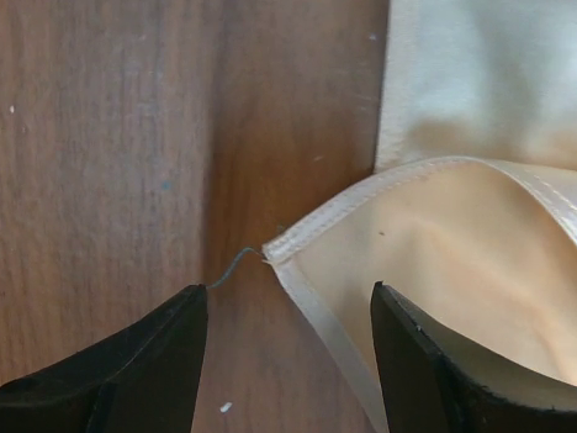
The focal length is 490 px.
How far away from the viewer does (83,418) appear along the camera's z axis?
0.206 ft

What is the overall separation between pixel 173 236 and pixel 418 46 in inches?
4.07

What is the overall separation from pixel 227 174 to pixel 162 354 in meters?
0.079

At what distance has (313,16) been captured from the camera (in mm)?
153

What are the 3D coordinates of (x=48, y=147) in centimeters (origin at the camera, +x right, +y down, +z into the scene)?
(-7.9, -2.3, 16.0)

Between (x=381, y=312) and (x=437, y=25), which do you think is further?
(x=437, y=25)

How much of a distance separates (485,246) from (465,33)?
0.073 m

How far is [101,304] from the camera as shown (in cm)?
17.6

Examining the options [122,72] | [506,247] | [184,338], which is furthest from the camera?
[506,247]

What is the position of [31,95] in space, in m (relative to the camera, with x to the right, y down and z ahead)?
(-0.082, -0.038, 0.155)

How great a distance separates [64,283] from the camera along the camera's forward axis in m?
0.173

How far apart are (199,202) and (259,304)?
44 mm

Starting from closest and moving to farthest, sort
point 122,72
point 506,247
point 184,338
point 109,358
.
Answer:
point 109,358 < point 184,338 < point 122,72 < point 506,247

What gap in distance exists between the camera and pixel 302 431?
7.70 inches

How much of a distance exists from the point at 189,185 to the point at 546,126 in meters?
0.124

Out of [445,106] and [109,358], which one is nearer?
[109,358]

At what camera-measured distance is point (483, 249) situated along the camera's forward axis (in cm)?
17.6

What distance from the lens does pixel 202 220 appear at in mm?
169

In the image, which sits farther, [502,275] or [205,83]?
[502,275]

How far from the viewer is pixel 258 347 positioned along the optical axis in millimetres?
184

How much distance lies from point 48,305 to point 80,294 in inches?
0.50

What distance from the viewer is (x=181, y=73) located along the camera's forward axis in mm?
156

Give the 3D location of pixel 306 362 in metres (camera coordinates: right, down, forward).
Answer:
(0.007, 0.057, 0.187)
